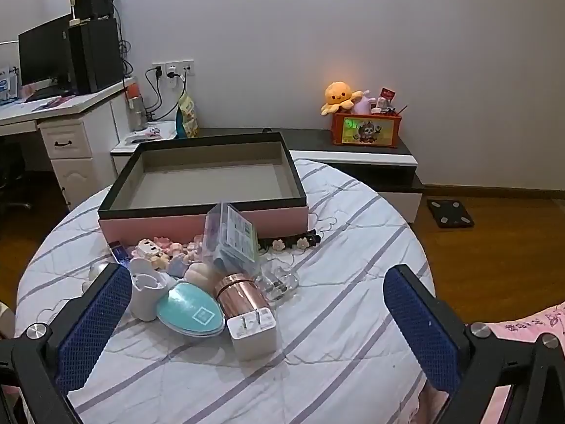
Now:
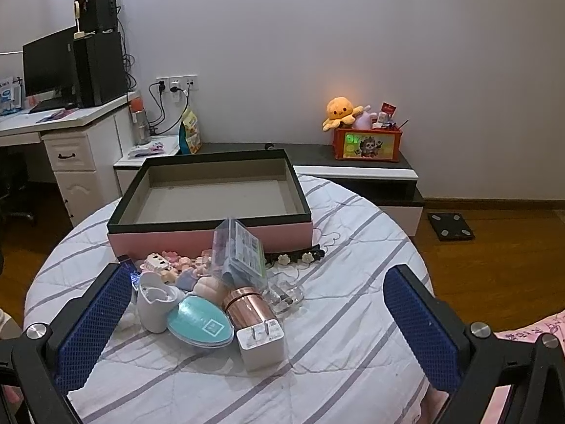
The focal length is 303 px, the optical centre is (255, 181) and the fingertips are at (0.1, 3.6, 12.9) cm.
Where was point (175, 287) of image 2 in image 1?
[166, 274]
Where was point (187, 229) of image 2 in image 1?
[179, 214]
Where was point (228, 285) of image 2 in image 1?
[220, 271]
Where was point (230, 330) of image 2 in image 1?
[221, 319]
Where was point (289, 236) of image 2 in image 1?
[283, 221]
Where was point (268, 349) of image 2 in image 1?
[259, 339]
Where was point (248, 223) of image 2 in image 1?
[241, 208]
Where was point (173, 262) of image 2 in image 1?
[164, 248]
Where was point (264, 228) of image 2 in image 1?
[258, 212]
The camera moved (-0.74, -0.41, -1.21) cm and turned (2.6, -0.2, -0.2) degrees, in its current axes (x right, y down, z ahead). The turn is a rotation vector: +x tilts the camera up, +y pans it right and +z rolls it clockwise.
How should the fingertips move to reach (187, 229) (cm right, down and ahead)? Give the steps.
Match in image 1: (179, 214)
Lens distortion: small
Corrected for the turn = (179, 214) rotated by (-2.6, 0.2, 0.2) degrees = (180, 228)
Parallax in x = 180 - 187 = -7 px, too small to triangulate
Depth ~ 38.0 cm
Right of the camera ~ -8.8 cm
Down from the camera ~ 6.2 cm
Offset = (right, down, depth) - fingertips = (-8.8, 6.2, 38.0) - (0.1, 3.6, 12.9) = (-8.9, 2.6, 25.1) cm
Would closing now pinch that exact spot? no
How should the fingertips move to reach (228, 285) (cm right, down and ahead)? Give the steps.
Match in image 1: (220, 271)
Lens distortion: small
Corrected for the turn = (220, 271) rotated by (-2.6, 0.2, 0.2) degrees = (220, 286)
Parallax in x = 220 - 228 = -8 px, too small to triangulate
Depth ~ 30.9 cm
Right of the camera ~ -2.9 cm
Down from the camera ~ 11.1 cm
Offset = (right, down, depth) - fingertips = (-2.9, 11.1, 30.9) - (0.1, 3.6, 12.9) = (-3.0, 7.5, 18.0) cm
Would closing now pinch that exact spot? no
